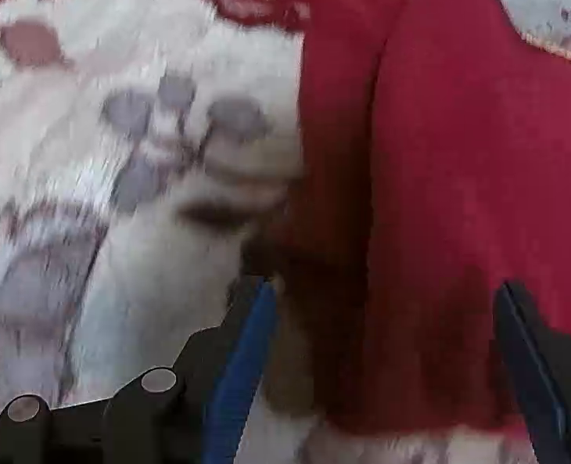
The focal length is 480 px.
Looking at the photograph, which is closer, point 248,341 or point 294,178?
point 248,341

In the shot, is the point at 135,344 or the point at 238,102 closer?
the point at 135,344

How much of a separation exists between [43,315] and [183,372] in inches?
3.32

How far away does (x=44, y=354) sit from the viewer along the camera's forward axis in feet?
0.471

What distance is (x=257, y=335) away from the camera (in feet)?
0.354

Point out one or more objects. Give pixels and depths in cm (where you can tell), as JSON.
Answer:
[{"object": "red cloth", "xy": [546, 212]}, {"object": "blanket", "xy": [37, 134], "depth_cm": 18.5}]

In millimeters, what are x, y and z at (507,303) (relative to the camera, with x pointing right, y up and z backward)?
(51, -18, -104)

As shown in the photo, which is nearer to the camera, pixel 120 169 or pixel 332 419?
pixel 332 419

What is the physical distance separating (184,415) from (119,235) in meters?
0.109

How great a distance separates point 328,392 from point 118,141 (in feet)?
0.403

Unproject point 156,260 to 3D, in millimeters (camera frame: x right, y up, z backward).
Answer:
(-48, -11, -173)

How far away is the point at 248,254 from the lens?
182mm

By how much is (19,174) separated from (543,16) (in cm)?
37.5

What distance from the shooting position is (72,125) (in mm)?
181

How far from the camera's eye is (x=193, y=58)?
21.6cm

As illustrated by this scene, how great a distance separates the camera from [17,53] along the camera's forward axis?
208 mm

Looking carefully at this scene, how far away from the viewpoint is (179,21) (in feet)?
0.709

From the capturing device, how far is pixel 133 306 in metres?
0.165
